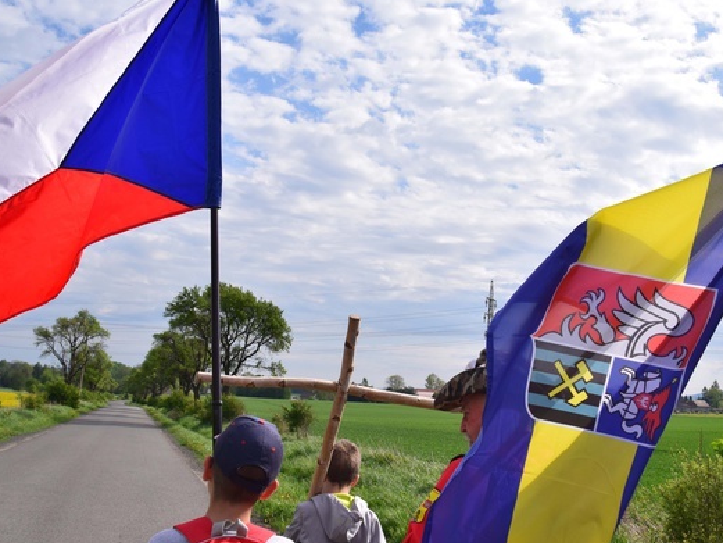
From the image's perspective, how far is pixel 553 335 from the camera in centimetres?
336

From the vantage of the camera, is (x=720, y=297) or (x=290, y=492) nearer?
(x=720, y=297)

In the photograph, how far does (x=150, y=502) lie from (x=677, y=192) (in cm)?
1237

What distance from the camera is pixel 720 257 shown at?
3458mm

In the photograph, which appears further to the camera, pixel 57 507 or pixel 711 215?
pixel 57 507

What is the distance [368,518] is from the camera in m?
4.68

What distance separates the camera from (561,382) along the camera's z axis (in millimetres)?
3303

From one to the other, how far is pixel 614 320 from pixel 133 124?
260cm

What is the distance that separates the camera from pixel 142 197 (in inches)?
176

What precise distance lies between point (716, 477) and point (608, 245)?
4.29 metres

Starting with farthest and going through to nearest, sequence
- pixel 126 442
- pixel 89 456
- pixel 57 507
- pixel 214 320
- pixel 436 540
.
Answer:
pixel 126 442 → pixel 89 456 → pixel 57 507 → pixel 214 320 → pixel 436 540

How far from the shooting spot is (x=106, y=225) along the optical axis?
4476 mm

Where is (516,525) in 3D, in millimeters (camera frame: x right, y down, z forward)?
(568, 928, 3139)

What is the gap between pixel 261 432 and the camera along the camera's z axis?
8.94 ft

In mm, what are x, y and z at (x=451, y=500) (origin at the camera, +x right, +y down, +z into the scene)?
(334, 845, 3179)

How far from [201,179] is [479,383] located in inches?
73.1

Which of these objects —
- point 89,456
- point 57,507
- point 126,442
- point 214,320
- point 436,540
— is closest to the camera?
point 436,540

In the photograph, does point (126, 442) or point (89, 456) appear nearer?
point (89, 456)

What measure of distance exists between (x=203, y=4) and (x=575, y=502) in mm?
3136

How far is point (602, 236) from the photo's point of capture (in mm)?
3488

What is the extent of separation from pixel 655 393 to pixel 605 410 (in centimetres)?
22

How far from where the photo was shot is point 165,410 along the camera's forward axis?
67.7 meters

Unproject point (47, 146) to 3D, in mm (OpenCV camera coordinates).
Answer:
(-1534, -611, 4290)
